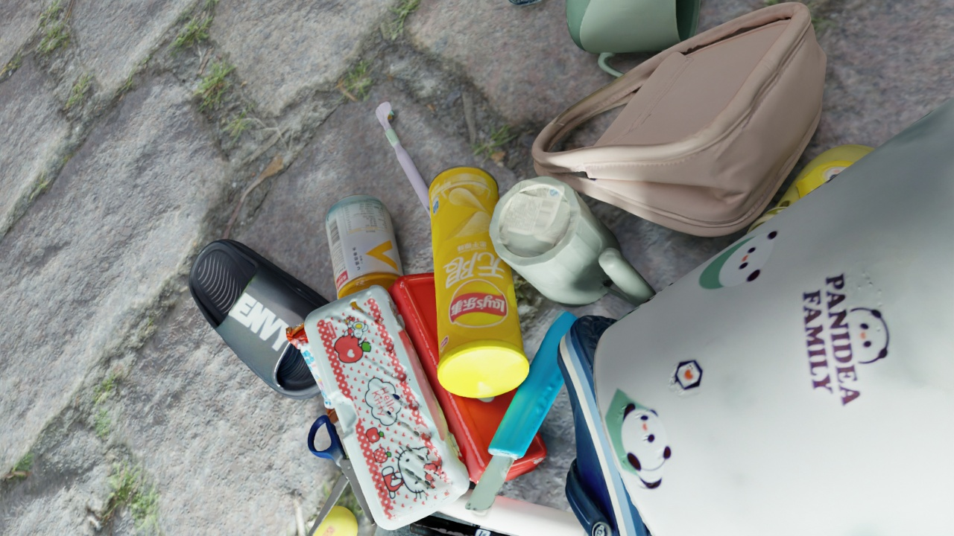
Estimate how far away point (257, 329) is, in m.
0.696
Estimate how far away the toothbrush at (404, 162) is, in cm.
74.1
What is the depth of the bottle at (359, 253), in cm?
68.0
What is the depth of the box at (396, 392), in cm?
57.7
